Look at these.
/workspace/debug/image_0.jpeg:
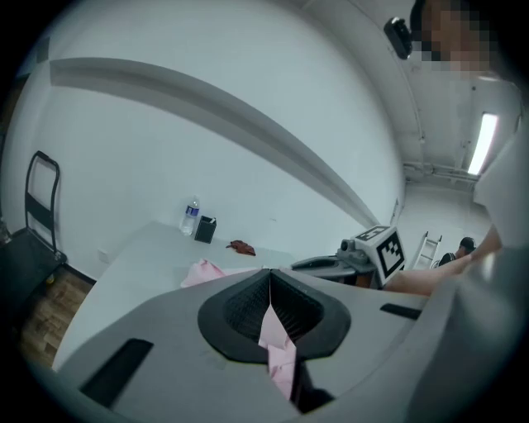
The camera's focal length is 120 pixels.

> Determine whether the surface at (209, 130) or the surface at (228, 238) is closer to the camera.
The surface at (209, 130).
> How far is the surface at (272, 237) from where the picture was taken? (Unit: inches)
Approximately 35.7 inches.
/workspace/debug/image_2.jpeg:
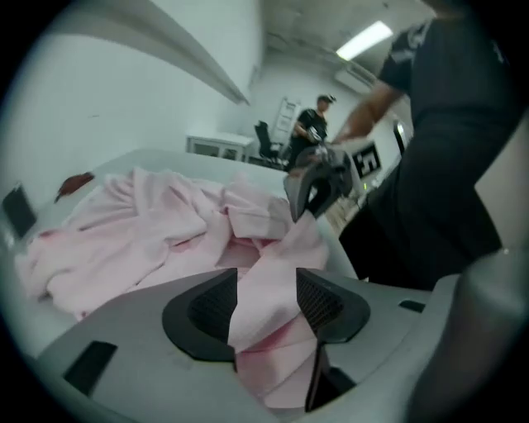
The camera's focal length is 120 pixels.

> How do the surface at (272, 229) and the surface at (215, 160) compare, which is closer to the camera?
The surface at (272, 229).
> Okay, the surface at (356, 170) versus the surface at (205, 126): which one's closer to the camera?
The surface at (356, 170).
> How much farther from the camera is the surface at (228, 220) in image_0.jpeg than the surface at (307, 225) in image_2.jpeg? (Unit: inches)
21.2 inches.
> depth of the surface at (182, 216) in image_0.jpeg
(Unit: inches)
Approximately 24.2 inches.
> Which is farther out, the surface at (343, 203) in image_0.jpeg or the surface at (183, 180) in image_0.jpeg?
The surface at (343, 203) in image_0.jpeg.
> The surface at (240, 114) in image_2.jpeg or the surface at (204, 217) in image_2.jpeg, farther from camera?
The surface at (240, 114) in image_2.jpeg.
